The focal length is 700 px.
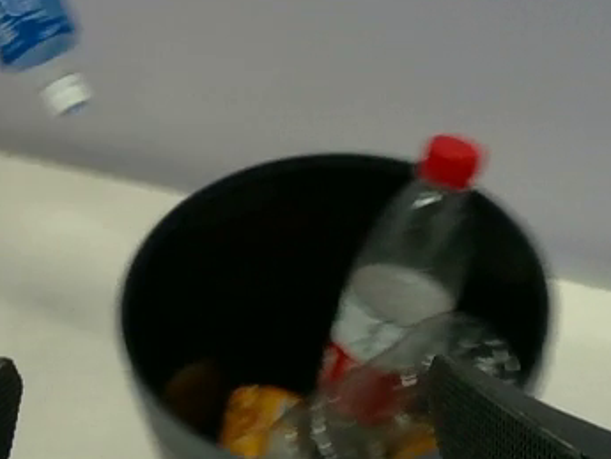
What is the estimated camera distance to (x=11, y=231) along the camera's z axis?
2.650ft

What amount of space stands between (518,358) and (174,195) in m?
0.560

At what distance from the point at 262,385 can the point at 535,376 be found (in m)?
0.278

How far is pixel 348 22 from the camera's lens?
25.77 inches

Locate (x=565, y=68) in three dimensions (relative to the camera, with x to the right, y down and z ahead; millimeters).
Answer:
(214, -133, 609)

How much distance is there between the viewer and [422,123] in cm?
69.2

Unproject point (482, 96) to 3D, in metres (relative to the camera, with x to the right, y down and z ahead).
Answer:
(0.157, -0.118, 0.652)

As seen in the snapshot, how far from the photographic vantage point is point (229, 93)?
29.78 inches

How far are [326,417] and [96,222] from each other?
0.458m

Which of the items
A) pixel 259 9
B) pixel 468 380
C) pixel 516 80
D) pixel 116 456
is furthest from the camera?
pixel 259 9

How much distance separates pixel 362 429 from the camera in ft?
1.480

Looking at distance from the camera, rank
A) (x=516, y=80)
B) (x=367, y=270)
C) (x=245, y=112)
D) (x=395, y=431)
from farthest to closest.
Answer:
(x=245, y=112) > (x=516, y=80) > (x=395, y=431) > (x=367, y=270)

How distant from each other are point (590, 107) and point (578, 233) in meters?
0.138

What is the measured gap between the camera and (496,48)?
62.0 centimetres

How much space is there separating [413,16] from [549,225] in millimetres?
247

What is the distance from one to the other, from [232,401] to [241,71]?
362mm

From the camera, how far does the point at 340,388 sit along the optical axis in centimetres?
44.4

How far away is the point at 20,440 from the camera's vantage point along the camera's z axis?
1.947 feet

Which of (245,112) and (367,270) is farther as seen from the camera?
(245,112)

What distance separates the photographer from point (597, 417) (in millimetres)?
591

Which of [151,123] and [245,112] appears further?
[151,123]

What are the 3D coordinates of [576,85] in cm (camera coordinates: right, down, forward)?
(22.5, -11.9, 61.5)

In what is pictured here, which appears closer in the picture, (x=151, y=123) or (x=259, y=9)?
(x=259, y=9)
